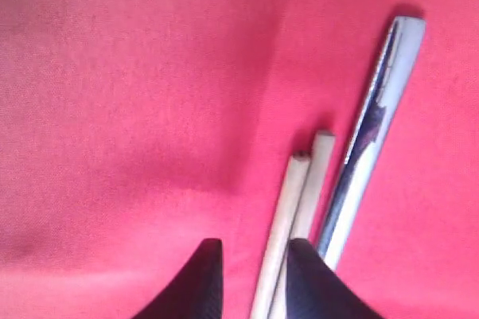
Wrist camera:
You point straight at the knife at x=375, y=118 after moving 0.036 metres to the right and 0.043 metres up.
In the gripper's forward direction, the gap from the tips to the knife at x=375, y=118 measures 0.015 metres.
